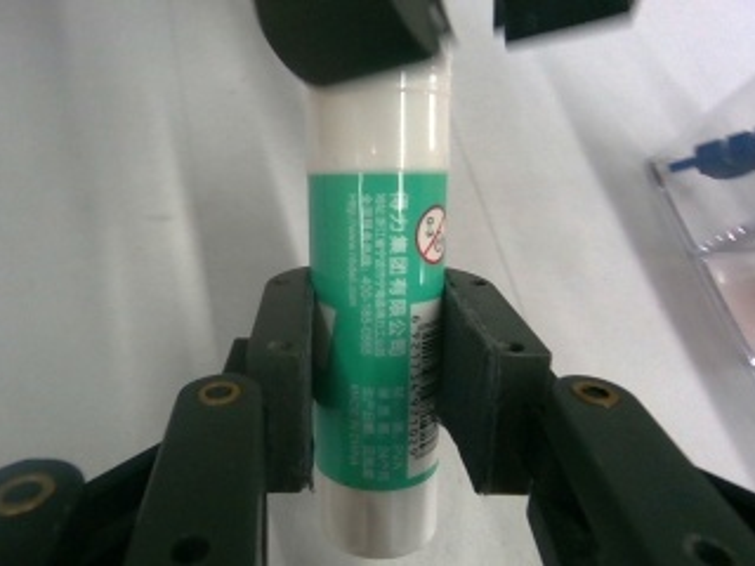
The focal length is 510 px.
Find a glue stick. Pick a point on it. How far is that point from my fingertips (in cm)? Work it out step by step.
Where the fingertips would meet: at (370, 312), depth ~ 11.2 cm
Glue stick: at (381, 114), depth ~ 7.6 cm
Forward = object depth - fingertip depth = 7.6 - 11.2 = -3.6 cm
Right of the fingertips ~ -0.1 cm
Down from the fingertips ~ -3.1 cm
Total distance = sqrt(forward**2 + right**2 + down**2) = sqrt((-3.6)**2 + (-0.1)**2 + (-3.1)**2) = 4.8 cm
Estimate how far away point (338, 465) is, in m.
0.085
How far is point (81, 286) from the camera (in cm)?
12.9
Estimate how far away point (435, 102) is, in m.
0.078
